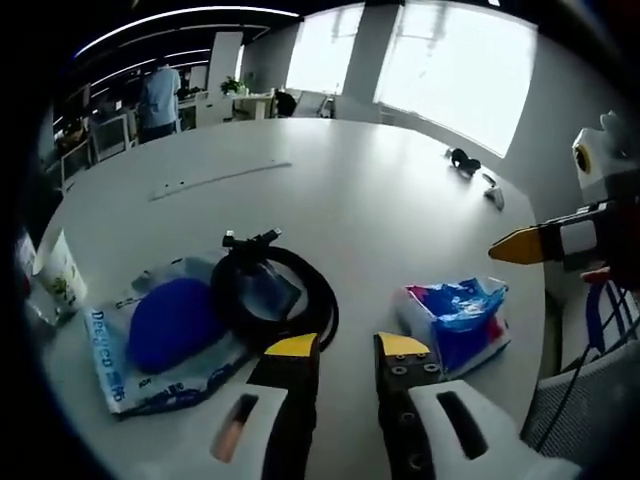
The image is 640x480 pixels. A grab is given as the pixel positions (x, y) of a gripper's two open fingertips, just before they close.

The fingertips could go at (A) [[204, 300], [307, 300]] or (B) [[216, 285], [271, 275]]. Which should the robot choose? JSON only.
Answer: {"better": "A", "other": "too_narrow"}

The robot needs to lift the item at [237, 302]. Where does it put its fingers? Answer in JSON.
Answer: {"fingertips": [[198, 288], [289, 272]]}

